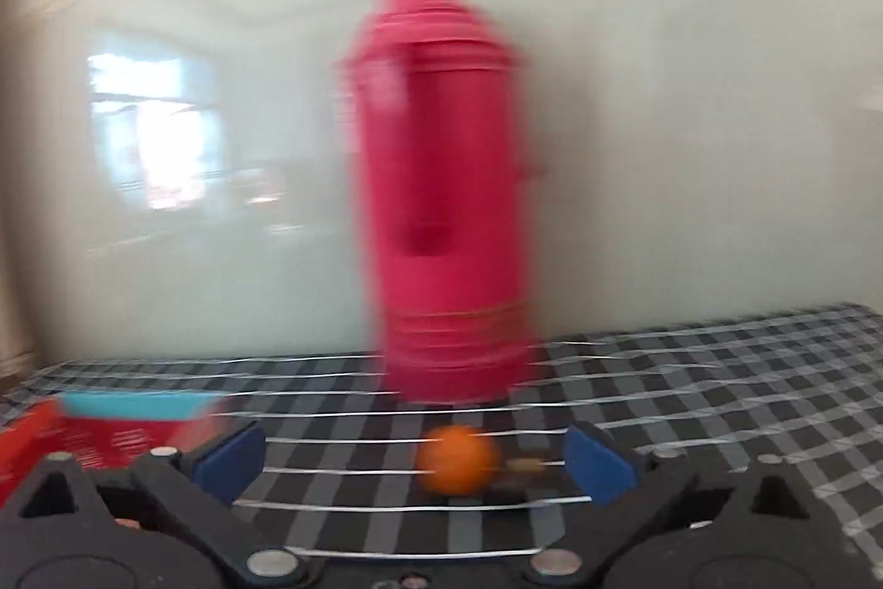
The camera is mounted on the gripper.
> In terms of actual physical length, which is longer, the loose orange fruit at (456, 459) or the red thermos? Answer in JSON.
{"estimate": "red thermos"}
> To bring the loose orange fruit at (456, 459) over to the red thermos, does the robot need to move it down or up in the image? Answer in JSON.
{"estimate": "up"}
